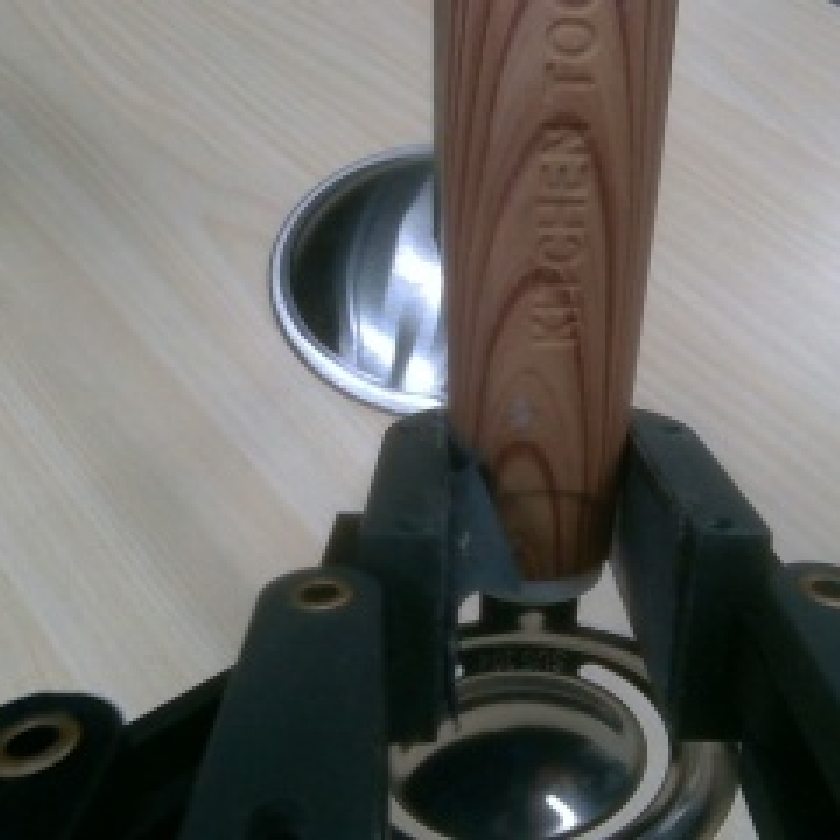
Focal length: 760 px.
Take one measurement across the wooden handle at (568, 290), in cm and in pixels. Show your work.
True size ≈ 2.1 cm
Opposite edges: (449, 290), (642, 290)
Size in the image = 642 - 449 = 193 px
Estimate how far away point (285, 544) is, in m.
0.249
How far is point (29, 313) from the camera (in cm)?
29.4
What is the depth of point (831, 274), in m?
0.316
